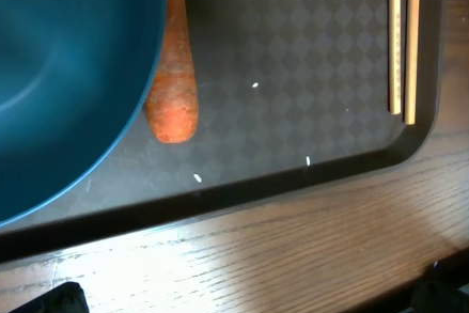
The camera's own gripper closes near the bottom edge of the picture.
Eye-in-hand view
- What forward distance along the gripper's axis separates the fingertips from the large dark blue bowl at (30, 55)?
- Around 10.7 cm
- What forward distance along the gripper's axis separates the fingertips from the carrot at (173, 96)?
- Around 10.5 cm
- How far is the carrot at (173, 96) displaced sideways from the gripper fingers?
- 3.7 cm left
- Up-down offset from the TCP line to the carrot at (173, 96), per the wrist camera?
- 3.2 cm up
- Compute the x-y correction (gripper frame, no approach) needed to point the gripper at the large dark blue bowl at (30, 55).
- 10.6 cm left, 5.2 cm up
